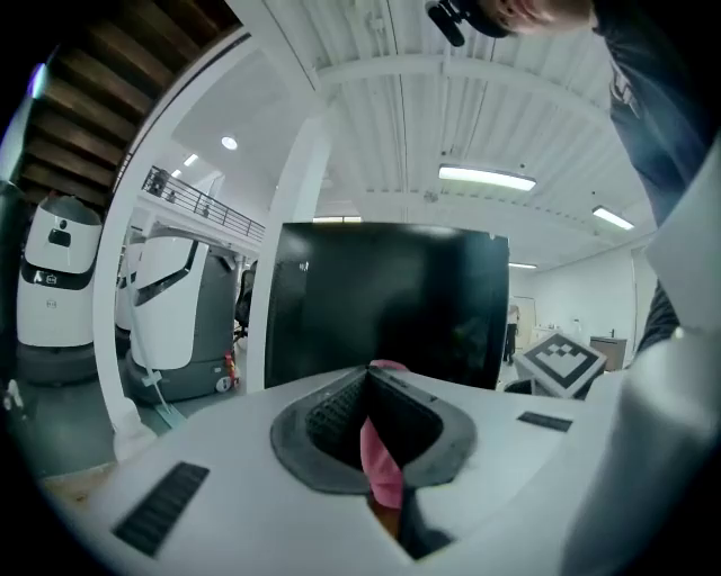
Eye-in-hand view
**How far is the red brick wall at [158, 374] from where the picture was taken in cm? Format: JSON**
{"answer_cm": null}

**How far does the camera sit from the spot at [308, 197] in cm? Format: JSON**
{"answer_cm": 113.6}

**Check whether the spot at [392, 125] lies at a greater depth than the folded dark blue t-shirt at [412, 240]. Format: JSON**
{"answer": null}

